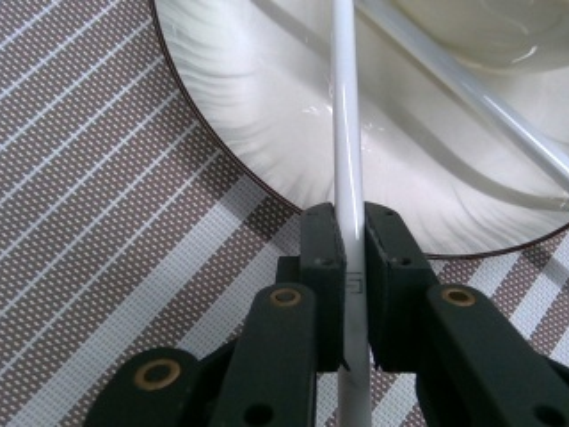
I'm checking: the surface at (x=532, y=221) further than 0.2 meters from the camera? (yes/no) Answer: No.
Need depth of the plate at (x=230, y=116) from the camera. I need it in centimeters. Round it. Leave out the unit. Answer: 12
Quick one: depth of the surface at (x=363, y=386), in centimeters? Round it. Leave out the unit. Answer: 8
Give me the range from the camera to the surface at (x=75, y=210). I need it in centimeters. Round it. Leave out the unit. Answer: 13
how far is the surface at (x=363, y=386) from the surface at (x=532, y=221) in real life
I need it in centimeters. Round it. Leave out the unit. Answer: 8
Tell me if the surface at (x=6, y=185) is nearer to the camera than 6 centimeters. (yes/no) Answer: No.
